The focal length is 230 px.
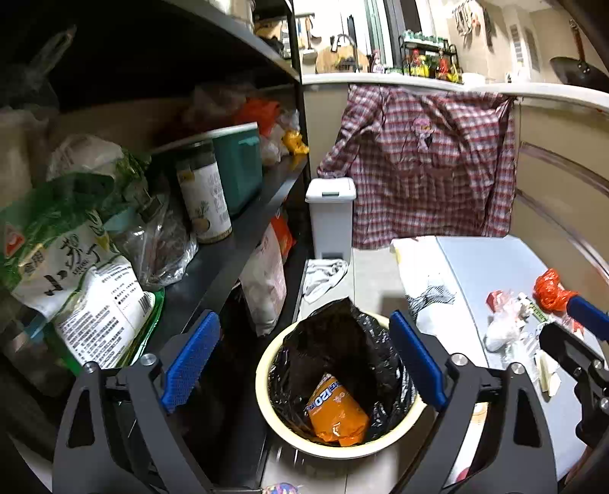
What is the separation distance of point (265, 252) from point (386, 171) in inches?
28.59

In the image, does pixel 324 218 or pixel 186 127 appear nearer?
pixel 186 127

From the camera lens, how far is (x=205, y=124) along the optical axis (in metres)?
0.533

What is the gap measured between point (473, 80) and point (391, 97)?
1.592 ft

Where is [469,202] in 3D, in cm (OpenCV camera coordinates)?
(69.0, -18.8, 79.2)

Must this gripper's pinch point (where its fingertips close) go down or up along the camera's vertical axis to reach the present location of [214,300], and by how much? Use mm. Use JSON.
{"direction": "down", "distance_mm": 29}

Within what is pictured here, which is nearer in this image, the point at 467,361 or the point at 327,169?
the point at 467,361

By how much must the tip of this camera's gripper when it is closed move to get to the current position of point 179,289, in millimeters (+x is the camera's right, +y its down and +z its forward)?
(-151, 17, 120)

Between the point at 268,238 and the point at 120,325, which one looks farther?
the point at 268,238

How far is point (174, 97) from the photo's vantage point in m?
0.577

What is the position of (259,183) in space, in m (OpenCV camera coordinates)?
(-0.106, -0.148, 0.525)

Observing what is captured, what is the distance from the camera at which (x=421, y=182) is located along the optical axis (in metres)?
0.944

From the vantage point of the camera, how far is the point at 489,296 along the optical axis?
0.360m

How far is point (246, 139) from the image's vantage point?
0.411 meters

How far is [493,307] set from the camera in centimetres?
34.0

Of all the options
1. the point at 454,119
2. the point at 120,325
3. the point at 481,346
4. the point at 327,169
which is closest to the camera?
the point at 120,325

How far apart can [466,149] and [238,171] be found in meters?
0.812

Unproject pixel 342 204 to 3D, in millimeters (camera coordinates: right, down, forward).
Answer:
(142, -163, 874)

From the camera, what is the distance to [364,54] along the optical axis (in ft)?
3.619

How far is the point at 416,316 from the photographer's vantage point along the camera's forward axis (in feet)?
1.300

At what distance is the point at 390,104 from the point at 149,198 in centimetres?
100.8

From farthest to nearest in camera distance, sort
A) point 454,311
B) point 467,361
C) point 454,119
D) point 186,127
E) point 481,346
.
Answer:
point 454,119
point 186,127
point 454,311
point 481,346
point 467,361

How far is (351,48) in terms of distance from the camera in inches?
40.17

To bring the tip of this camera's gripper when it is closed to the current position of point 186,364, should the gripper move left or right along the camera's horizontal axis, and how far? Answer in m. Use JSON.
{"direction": "left", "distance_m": 0.046}

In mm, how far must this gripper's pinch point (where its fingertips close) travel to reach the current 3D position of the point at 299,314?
706

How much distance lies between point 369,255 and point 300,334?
75.4cm

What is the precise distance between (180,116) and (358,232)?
886mm
